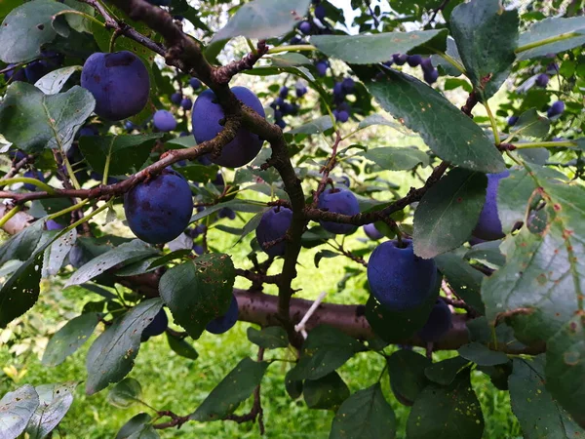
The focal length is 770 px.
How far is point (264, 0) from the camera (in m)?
0.294
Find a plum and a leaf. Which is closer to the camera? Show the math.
Plum: at (213, 127), depth ≈ 37.2 cm
Leaf: at (434, 119), depth ≈ 32.2 cm
Depths: 32.2 < 37.2
Closer to the camera: leaf
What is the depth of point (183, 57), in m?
0.302
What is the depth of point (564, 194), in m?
0.307
